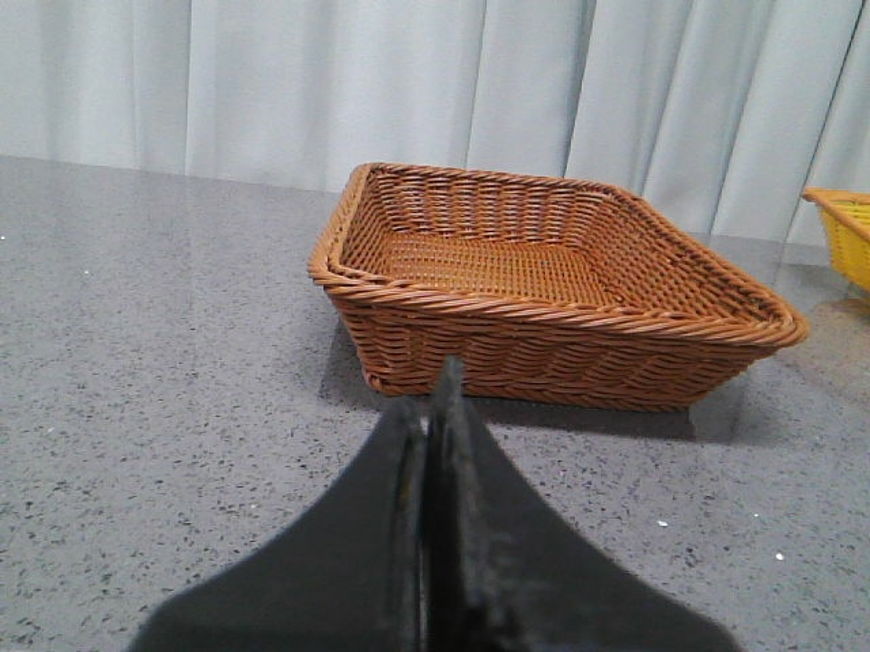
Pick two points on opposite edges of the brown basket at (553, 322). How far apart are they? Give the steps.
Real span ≈ 23.7 cm
Edges: (311, 273), (793, 309)
Span in the image = sqrt((793 - 311)^2 + (309 - 273)^2) = 483 px
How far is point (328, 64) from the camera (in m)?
0.73
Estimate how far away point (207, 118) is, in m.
0.74
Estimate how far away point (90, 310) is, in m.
0.40
